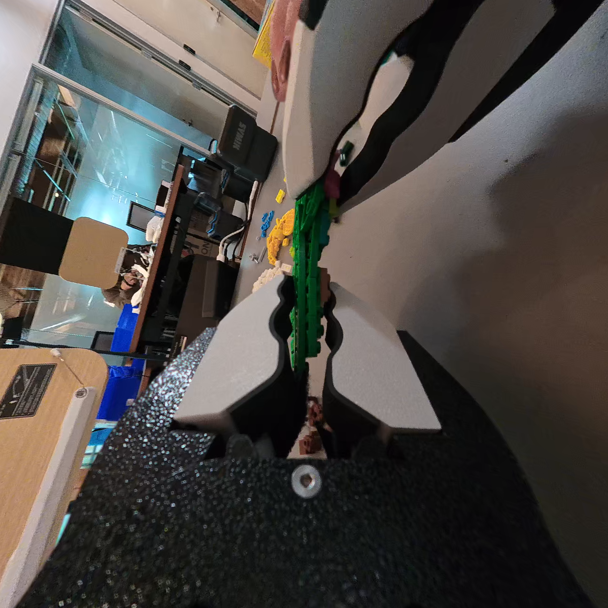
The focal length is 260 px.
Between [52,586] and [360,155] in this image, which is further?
[360,155]

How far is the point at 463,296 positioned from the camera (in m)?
0.122

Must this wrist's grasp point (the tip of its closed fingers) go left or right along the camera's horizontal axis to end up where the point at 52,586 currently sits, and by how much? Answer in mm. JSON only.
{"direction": "left", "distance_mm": 40}

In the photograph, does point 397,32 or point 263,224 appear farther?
point 263,224

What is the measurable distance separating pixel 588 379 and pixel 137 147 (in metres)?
4.485

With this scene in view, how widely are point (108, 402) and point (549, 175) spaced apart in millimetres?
1927

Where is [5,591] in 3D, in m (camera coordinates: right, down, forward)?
(-0.248, 0.239, 0.212)

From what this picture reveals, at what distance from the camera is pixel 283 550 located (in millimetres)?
41

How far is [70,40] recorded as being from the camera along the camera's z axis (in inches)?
123.75

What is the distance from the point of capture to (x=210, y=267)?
0.440 meters

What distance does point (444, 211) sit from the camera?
0.141m

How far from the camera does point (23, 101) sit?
8.917 ft

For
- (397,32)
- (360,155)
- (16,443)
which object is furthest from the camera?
(16,443)

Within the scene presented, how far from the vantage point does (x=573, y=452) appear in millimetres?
82

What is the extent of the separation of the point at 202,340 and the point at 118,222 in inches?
159.03

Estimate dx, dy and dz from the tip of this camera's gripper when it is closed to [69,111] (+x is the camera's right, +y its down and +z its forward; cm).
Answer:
(-280.0, -228.3, 290.2)

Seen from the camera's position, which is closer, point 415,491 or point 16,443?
point 415,491

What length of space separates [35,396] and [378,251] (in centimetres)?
43.9

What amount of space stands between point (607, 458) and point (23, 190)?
4.528 metres

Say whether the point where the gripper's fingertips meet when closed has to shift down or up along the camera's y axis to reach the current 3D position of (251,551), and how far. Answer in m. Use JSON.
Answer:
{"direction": "down", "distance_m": 0.050}

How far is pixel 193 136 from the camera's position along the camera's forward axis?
14.662ft

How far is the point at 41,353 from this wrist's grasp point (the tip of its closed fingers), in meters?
0.423

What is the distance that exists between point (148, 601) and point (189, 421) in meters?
0.030

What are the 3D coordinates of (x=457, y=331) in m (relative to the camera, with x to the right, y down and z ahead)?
(0.073, 0.013, 0.121)

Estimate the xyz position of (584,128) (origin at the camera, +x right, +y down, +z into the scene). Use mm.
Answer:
(108, -68, 98)

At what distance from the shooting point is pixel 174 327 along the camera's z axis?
1866 mm

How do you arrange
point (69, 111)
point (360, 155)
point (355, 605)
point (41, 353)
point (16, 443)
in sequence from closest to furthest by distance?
point (355, 605)
point (360, 155)
point (16, 443)
point (41, 353)
point (69, 111)
